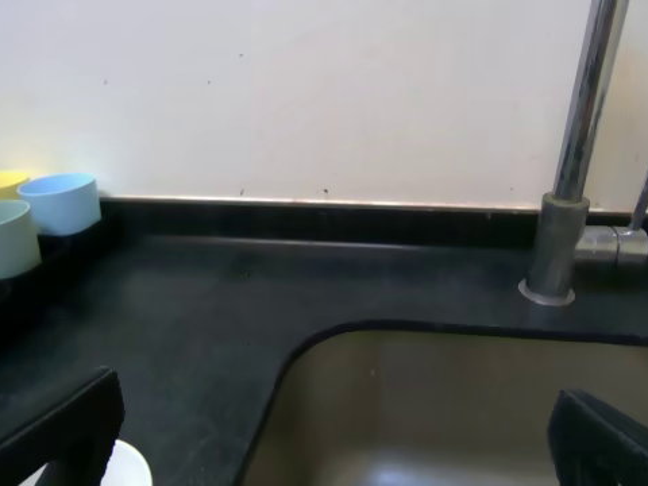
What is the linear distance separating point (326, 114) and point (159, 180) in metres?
0.219

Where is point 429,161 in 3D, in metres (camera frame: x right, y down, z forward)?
(0.117, -0.090, 0.483)

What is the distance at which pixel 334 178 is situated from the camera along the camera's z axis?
50.7cm

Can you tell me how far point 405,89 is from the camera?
45.6 cm

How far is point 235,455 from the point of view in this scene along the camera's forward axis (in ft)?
0.896

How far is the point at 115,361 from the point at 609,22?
454mm

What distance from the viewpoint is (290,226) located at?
522 millimetres

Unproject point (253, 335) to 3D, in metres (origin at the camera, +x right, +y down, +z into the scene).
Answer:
(-0.060, 0.079, 0.377)

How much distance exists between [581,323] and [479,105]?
233mm

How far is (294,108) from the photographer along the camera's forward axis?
0.480 m

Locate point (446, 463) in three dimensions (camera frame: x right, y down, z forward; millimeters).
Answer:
(117, 211, 415)

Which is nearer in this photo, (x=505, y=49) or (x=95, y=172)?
(x=505, y=49)

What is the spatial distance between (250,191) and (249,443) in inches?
12.35

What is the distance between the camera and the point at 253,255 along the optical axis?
0.503 m

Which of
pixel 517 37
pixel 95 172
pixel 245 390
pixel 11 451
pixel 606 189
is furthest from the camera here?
pixel 95 172

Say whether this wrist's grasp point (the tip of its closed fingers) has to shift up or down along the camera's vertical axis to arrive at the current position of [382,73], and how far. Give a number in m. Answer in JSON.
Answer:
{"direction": "up", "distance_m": 0.205}

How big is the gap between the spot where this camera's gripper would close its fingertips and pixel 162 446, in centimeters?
23.3

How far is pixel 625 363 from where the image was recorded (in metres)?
0.369

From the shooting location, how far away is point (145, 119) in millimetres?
510

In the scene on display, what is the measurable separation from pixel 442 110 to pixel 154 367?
0.366 meters

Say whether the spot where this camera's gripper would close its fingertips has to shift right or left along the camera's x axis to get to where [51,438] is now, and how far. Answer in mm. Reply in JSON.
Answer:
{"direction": "left", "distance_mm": 48}

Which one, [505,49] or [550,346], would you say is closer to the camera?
[550,346]

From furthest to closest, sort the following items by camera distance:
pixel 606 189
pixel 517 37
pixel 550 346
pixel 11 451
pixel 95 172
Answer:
pixel 95 172 > pixel 606 189 > pixel 517 37 > pixel 550 346 > pixel 11 451

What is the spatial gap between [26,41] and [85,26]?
75 mm

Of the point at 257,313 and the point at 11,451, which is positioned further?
the point at 257,313

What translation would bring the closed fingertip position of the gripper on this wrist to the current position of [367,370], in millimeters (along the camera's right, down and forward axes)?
(37, 84, 300)

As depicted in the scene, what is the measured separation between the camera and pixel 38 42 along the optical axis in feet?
1.606
